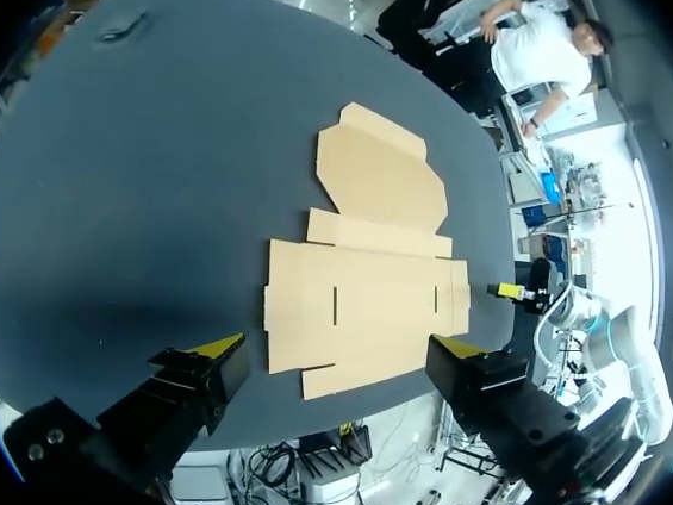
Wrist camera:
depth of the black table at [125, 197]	17 cm
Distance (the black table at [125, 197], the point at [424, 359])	45 cm
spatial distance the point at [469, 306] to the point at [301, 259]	37 cm
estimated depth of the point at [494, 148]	69 cm
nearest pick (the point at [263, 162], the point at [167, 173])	the point at [167, 173]
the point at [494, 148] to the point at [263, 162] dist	81 cm
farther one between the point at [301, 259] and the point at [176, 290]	the point at [301, 259]
